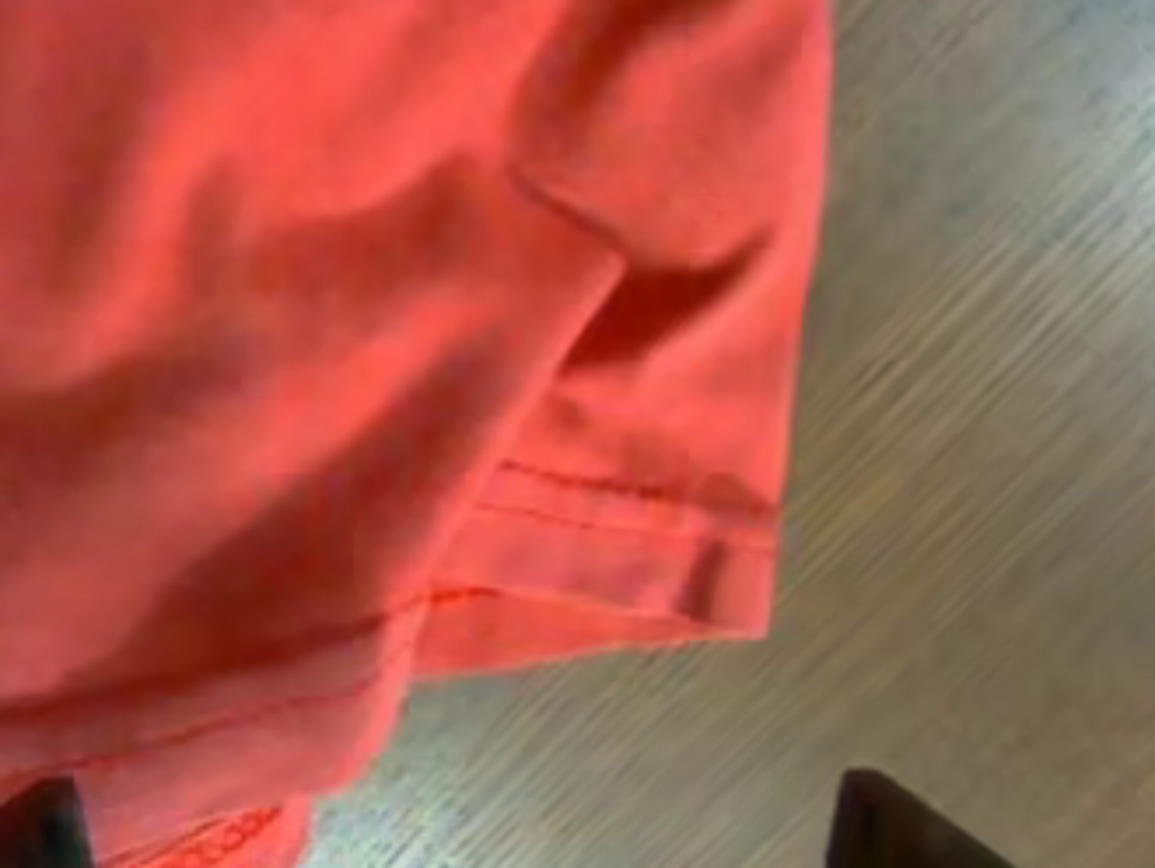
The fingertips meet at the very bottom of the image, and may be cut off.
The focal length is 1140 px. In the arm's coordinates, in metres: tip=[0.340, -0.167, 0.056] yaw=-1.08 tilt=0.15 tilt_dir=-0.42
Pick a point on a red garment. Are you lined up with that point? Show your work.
Red garment: at (82, 215)
Going straight down, the gripper lands at: (408, 505)
Gap right in the picture ≈ -0.040 m
Gap up in the picture ≈ 0.040 m
Picture right, in the arm's axes = (cos(yaw), sin(yaw)) = (cos(-1.08), sin(-1.08)) = (0.471, -0.882)
Picture up, in the arm's axes = (-sin(yaw), cos(yaw)) = (0.882, 0.471)
Move = gap right × picture right + gap up × picture up = -0.040 × (0.471, -0.882) + 0.040 × (0.882, 0.471) = (0.016, 0.054) m
Target = tip + move = (0.340, -0.167) + (0.016, 0.054) = (0.356, -0.113) m
Length of the move = √(0.016² + 0.054²) = 0.056 m
Lined up (within 0.02 m)? 0.056 ≥ 0.02, so no
